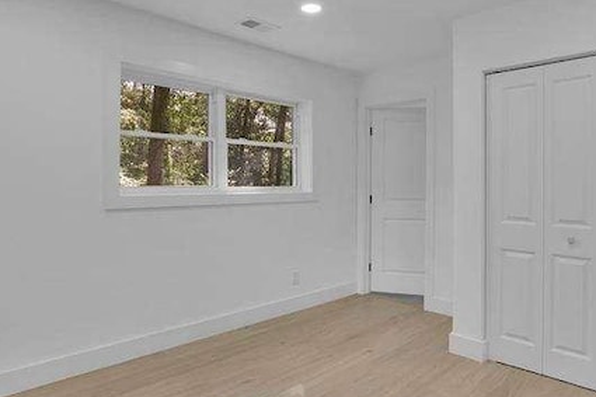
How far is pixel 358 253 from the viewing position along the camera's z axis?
16.4ft

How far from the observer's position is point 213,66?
367cm

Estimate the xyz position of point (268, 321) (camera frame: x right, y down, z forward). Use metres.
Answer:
(-0.26, 1.10, 4.06)

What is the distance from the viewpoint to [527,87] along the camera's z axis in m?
2.87

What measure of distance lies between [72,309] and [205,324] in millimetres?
1021

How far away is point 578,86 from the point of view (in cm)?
265

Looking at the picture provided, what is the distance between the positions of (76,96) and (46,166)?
1.62 feet

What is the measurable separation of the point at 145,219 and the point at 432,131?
2727 millimetres

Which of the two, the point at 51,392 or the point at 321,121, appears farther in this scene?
the point at 321,121

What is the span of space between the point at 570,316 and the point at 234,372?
85.3 inches

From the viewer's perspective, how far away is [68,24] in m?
2.95

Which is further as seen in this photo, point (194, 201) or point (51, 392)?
point (194, 201)

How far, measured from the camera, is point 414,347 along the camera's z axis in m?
3.39

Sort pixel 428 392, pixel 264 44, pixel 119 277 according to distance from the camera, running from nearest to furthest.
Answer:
1. pixel 428 392
2. pixel 119 277
3. pixel 264 44

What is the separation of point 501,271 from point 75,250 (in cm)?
285

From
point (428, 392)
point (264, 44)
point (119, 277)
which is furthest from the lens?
point (264, 44)

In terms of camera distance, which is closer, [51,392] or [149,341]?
[51,392]

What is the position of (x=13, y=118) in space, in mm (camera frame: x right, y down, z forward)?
(-1671, -473, 2751)

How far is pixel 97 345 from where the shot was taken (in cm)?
310

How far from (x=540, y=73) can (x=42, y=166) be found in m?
3.19

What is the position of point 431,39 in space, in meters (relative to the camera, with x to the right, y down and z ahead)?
(1.13, -1.34, 3.73)

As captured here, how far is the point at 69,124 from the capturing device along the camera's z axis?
2.96 metres

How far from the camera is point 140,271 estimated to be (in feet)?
10.9
